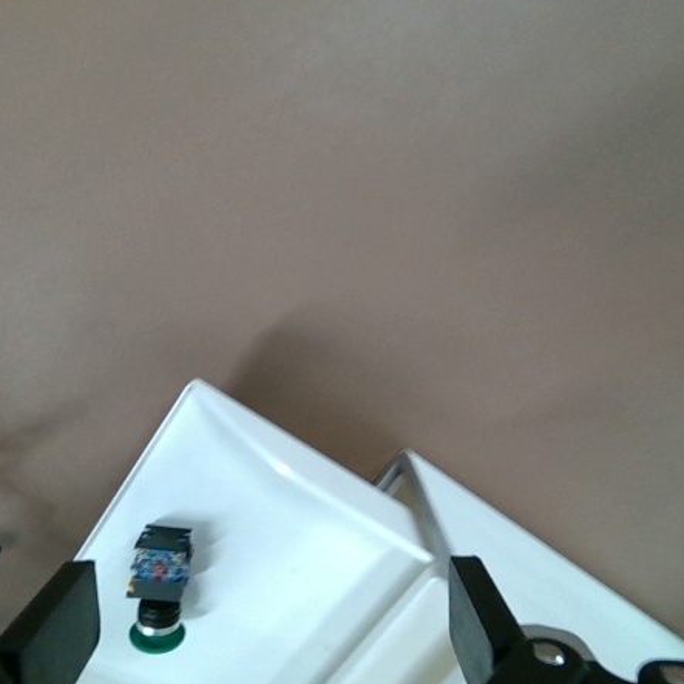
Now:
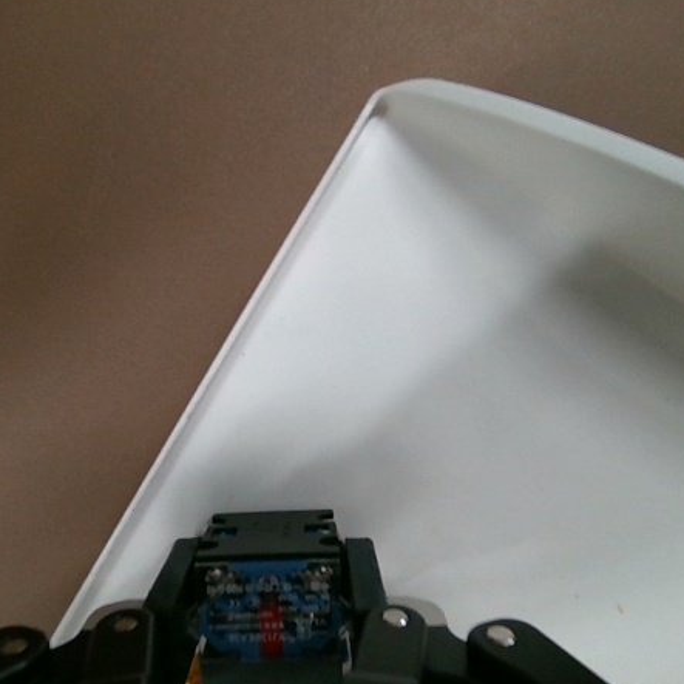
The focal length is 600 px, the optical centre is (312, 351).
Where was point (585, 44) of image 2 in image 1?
[331, 296]
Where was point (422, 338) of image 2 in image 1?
[211, 466]
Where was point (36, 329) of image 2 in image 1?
[56, 420]
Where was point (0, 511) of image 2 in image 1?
[39, 502]
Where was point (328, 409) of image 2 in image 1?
[174, 491]
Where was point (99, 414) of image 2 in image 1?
[87, 460]
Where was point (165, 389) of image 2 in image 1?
[120, 450]
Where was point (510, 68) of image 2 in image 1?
[292, 307]
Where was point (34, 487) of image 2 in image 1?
[56, 491]
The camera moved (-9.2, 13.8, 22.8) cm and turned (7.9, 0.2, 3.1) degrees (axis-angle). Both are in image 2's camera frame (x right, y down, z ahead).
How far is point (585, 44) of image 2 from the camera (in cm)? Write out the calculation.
In image 1: (331, 296)
Lens distortion: small
Without the rotation = (331, 296) rotated by (-7.9, -0.2, -3.1) degrees = (328, 378)
Disparity in y = 378 − 44 = 334 px
Pixels from centre = 378 − 351 = 27 px
Depth = (focal length × move down − pixels from centre × move ahead) ÷ disparity = (600 × 13.8 − 27 × 22.8) ÷ 334 = (8280 − 615.6) ÷ 334 = 7664.4 ÷ 334 = 22.9 cm
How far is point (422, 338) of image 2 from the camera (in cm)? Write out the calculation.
In image 1: (211, 466)
Lens distortion: small
Without the rotation = (211, 466) rotated by (-7.9, -0.2, -3.1) degrees = (214, 560)
Disparity in y = 560 − 338 = 222 px
Pixels from centre = 560 − 351 = 209 px
Depth = (focal length × move down − pixels from centre × move ahead) ÷ disparity = (600 × 13.8 − 209 × 22.8) ÷ 222 = (8280 − 4765.2) ÷ 222 = 3514.8 ÷ 222 = 15.8 cm
